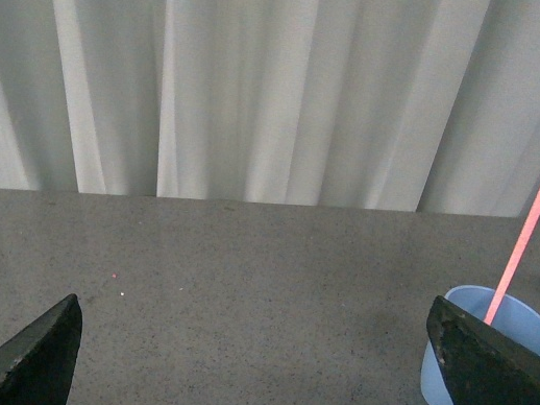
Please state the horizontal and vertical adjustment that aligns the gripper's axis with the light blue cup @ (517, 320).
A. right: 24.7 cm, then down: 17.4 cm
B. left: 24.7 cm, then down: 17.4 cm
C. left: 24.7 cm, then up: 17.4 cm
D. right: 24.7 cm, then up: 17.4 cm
A.
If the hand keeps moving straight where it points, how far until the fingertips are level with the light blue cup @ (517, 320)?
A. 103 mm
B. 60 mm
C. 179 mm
C.
